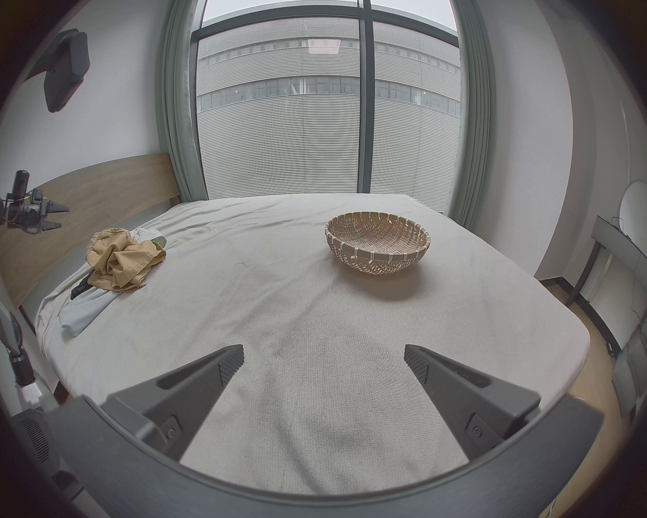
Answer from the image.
What's the depth of the spot at pixel (236, 112) in this frame?
A. 220 mm
B. 375 mm
C. 1088 mm
D. 639 mm
C.
Please compute the straight-line distance between the spot at pixel (353, 206) and the spot at pixel (356, 305).
A. 723 mm
B. 334 mm
C. 154 mm
A.
which is nearer, the spot at pixel (207, 333) or the spot at pixel (451, 243)
A. the spot at pixel (451, 243)
B. the spot at pixel (207, 333)
B.
Which is at less depth: the spot at pixel (356, 305) or the spot at pixel (353, 206)?
A. the spot at pixel (353, 206)
B. the spot at pixel (356, 305)
B.
